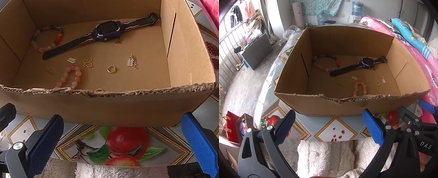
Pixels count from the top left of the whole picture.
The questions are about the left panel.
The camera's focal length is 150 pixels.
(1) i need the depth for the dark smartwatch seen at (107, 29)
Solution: 248 mm from the camera.
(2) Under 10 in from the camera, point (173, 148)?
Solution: yes
